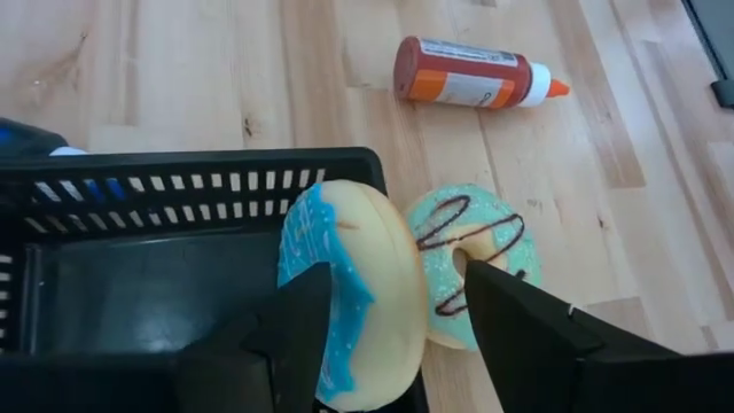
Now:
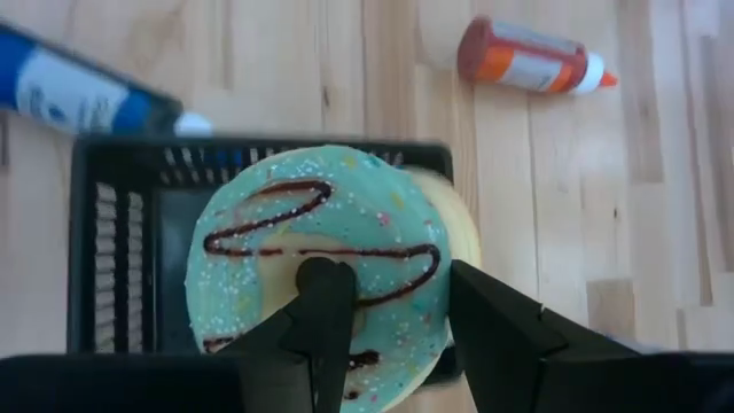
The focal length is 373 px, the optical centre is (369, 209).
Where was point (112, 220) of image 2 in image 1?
out of view
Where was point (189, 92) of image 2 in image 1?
[85, 135]
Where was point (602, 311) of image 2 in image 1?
hidden
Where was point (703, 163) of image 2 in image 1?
[683, 161]
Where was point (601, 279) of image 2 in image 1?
[604, 300]
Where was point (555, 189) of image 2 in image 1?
[526, 204]
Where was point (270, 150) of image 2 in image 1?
[152, 175]
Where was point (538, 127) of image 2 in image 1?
[495, 143]
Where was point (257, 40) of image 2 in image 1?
[166, 77]
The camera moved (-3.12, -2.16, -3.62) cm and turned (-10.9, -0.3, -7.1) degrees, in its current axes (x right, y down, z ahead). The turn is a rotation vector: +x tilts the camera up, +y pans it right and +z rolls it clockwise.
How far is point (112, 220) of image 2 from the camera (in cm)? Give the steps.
In image 1: out of view, so can't triangulate
Depth: about 15.4 cm
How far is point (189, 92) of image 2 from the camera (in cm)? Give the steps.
In image 1: (85, 135)
Lens distortion: small
Without the rotation = (85, 135) rotated by (10.9, 0.3, 7.1) degrees = (85, 20)
Disparity in x = 85 - 189 = -104 px
Pixels from centre = 85 - 369 = -284 px
Depth = (focal length * move right - pixels from centre * move ahead) / disparity = (373 * (-3.12) - (-284) * (-3.62)) / (-104) = (-1163.76 - 1028.08) / (-104) = -2191.84 / (-104) = 21.1 cm
